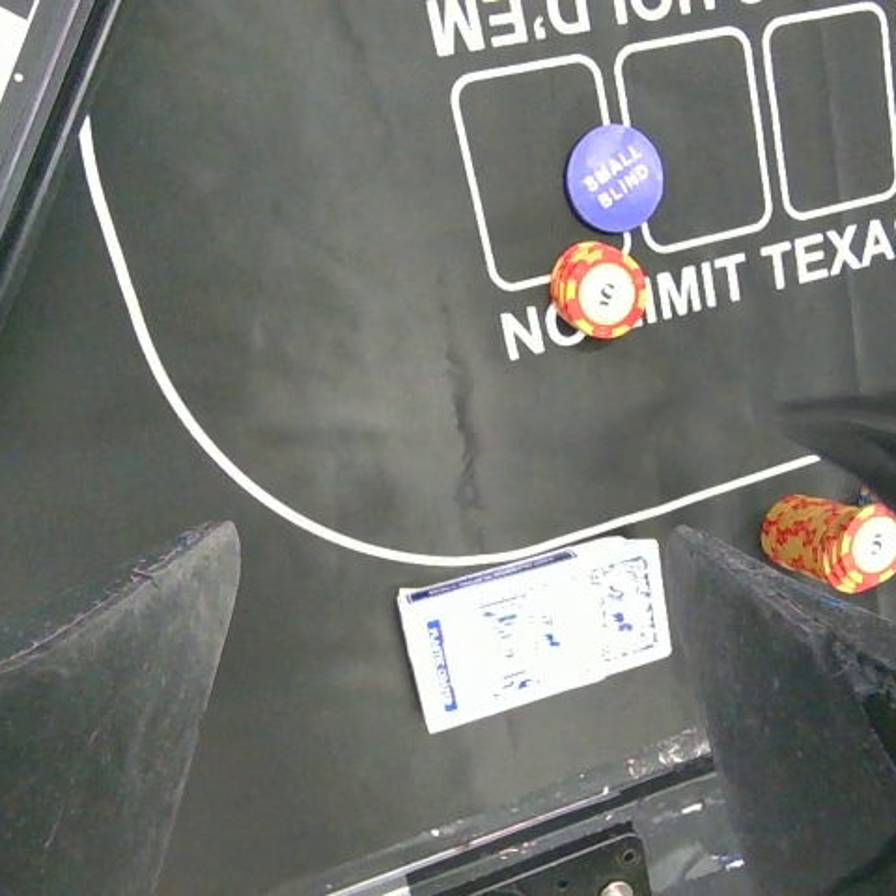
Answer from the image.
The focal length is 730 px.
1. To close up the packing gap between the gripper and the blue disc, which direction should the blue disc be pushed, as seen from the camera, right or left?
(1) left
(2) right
(1) left
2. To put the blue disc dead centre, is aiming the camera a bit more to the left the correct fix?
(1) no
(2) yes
(1) no
